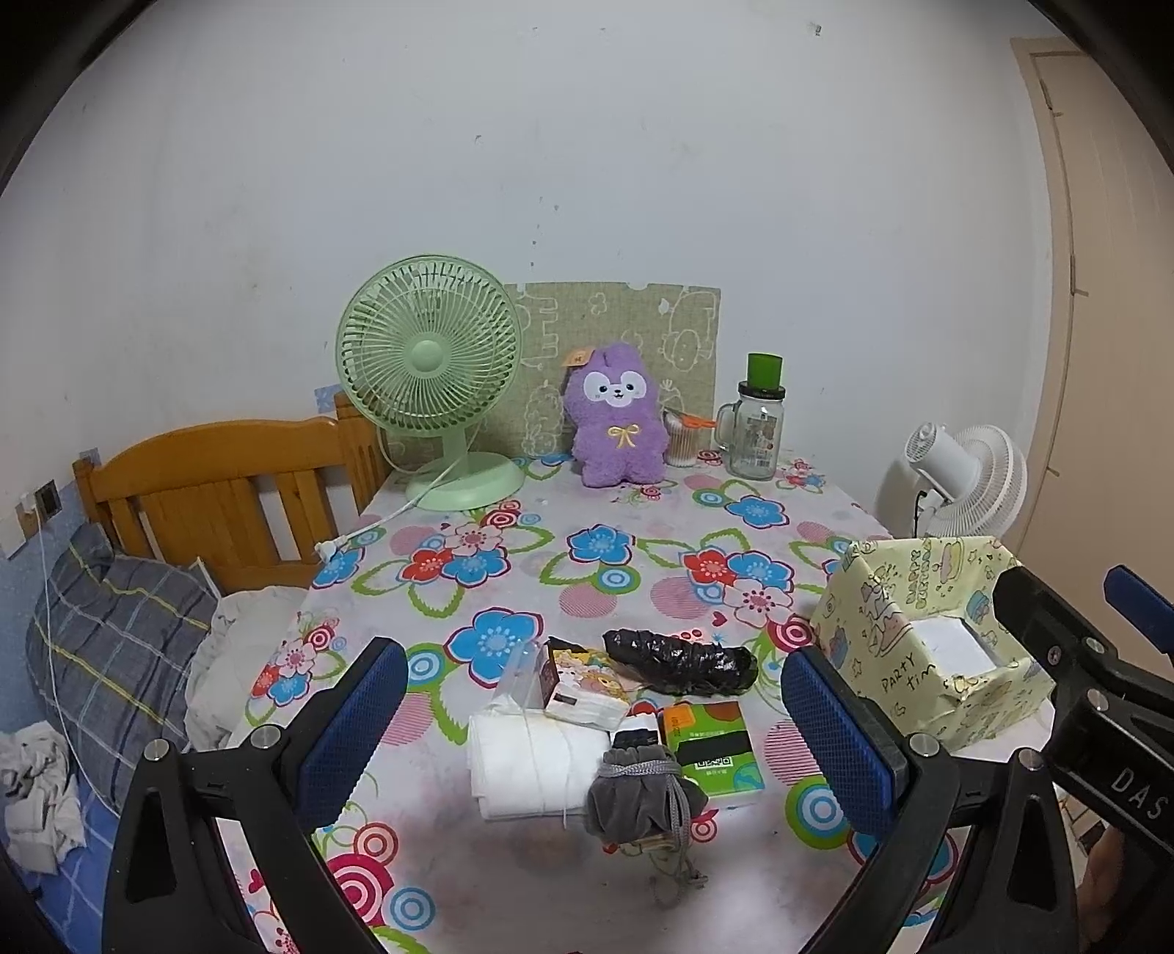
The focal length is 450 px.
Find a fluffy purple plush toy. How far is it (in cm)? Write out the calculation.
Position in the image: (621, 439)
Endpoints: (576, 423), (658, 408)
Span in the image = √((658 − 576)² + (423 − 408)²) = 83 px
Actual span ≈ 12.1 cm
Distance = focal length × actual span / span in the image = 450 × 12.1 / 83 = 65.6 cm
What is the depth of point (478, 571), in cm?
45.4
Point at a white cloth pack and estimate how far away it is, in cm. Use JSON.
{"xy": [532, 763], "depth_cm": 22.0}
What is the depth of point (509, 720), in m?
0.25
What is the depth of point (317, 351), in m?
0.61
